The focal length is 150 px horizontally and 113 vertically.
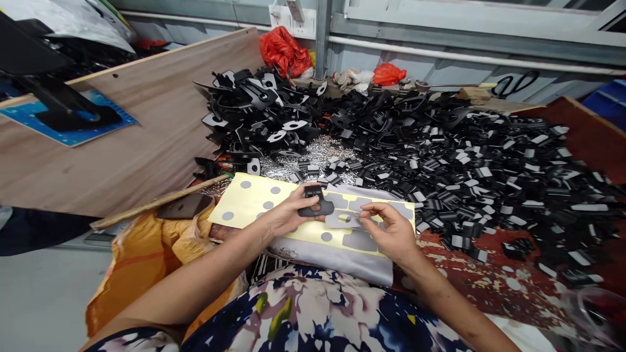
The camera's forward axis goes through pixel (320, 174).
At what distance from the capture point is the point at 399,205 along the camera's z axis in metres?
0.40

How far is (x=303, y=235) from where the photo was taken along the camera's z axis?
35.5 cm

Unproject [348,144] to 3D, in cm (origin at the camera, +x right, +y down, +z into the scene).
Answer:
(10.0, -14.1, 55.0)

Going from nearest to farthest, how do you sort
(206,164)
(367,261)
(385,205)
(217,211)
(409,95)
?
(385,205) < (367,261) < (217,211) < (206,164) < (409,95)

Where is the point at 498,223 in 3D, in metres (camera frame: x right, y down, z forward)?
(0.465, 0.172, 0.400)

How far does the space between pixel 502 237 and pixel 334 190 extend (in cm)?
47.0

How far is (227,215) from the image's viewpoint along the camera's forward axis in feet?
1.23

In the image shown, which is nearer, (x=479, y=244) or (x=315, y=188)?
(x=315, y=188)

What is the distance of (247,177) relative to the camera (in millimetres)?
417

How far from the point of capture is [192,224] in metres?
0.34

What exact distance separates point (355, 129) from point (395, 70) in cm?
35.5

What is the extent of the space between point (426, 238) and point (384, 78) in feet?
2.42

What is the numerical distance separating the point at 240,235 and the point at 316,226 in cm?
17.0

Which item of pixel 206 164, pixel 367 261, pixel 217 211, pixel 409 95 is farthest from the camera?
pixel 409 95

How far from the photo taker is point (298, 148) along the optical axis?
1.608 ft

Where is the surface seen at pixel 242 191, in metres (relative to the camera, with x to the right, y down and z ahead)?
(-0.208, 0.062, 0.403)

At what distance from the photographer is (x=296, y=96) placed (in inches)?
21.06

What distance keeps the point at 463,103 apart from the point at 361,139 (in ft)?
1.31

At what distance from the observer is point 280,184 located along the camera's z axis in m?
0.43

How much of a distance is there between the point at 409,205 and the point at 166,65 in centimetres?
65.3

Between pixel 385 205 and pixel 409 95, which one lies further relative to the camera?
pixel 409 95

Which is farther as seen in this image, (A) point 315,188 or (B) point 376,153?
(B) point 376,153

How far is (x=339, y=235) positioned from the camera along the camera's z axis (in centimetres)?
35.9
